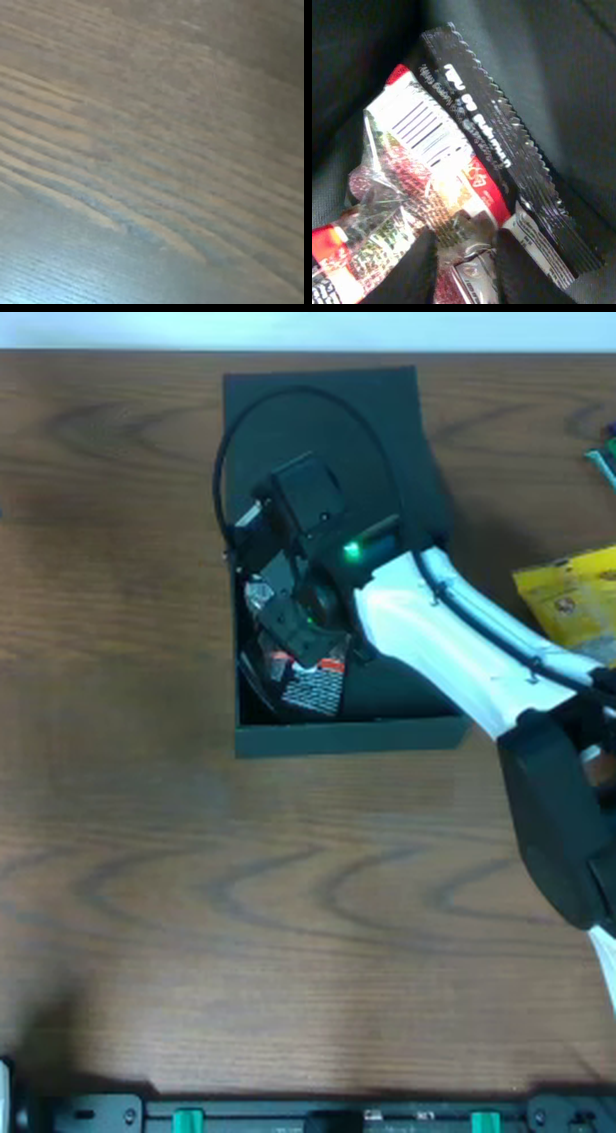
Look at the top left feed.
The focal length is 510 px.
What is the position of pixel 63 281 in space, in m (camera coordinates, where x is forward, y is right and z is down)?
(0.353, -0.060, 0.089)

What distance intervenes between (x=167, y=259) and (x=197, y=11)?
0.589ft

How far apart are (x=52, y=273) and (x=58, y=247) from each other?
0.019m

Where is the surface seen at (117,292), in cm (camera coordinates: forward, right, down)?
(35.0, -2.3, 9.7)

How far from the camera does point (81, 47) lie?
1.226 feet

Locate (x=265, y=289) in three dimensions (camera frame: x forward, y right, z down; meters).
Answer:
(0.345, 0.080, 0.096)

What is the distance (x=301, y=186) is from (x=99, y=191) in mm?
143

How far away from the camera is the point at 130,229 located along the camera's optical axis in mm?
355

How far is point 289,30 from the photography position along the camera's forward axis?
1.206ft

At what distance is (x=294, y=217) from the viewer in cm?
35.0

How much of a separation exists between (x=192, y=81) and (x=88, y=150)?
0.290ft

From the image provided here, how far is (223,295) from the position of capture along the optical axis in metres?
0.346

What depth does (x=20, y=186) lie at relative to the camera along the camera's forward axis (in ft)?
1.192

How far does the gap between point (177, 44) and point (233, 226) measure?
0.449 feet

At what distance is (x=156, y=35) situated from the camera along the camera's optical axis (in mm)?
372

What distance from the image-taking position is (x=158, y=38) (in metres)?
0.372

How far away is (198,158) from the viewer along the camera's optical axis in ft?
1.178

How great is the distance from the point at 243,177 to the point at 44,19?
0.593 ft
